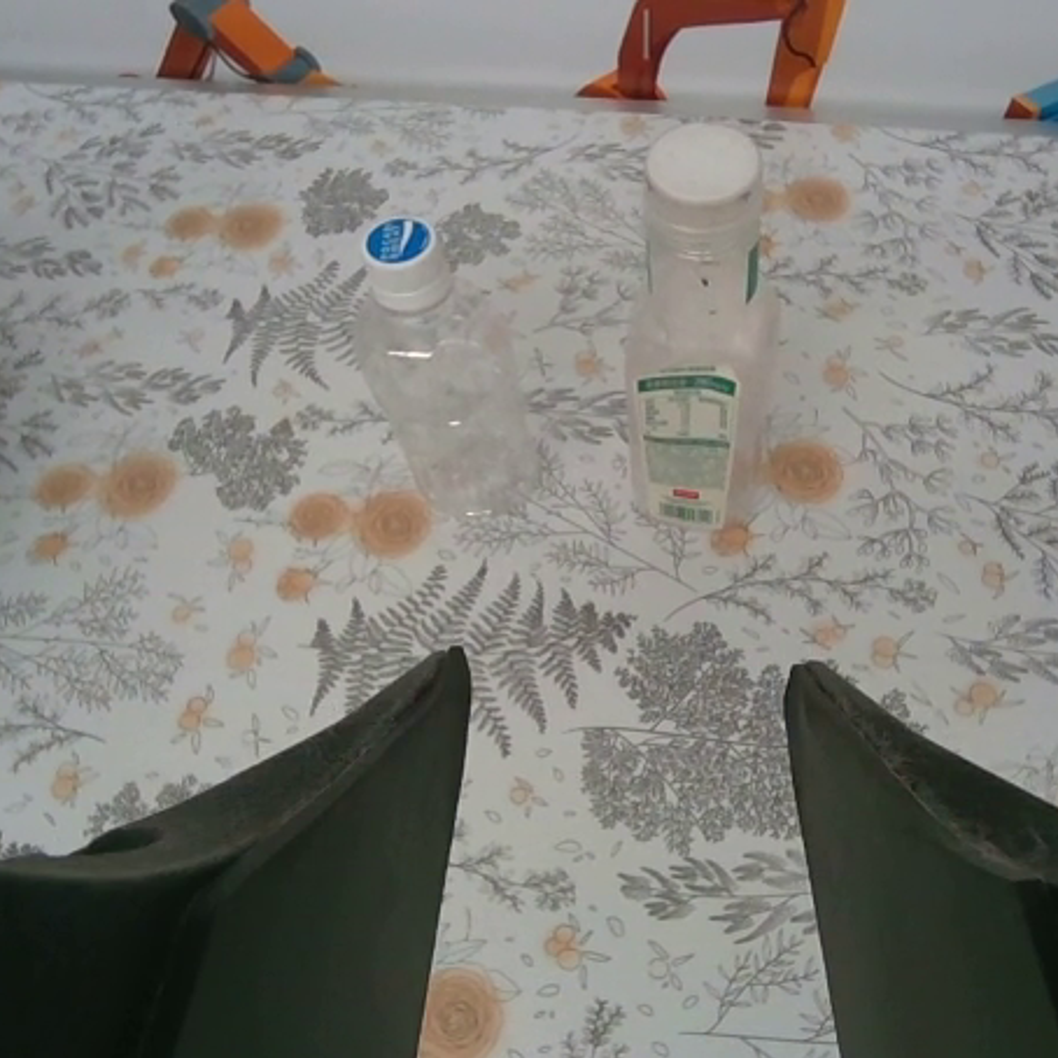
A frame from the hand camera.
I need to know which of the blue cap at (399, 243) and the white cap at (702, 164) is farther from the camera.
the blue cap

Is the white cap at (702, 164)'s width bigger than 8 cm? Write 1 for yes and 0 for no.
0

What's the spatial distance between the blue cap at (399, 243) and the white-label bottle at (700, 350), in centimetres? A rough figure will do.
around 12 cm

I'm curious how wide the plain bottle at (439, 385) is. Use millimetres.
around 62 mm

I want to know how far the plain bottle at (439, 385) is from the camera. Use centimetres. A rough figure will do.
around 38 cm

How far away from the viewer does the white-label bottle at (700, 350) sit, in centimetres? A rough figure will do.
around 35 cm

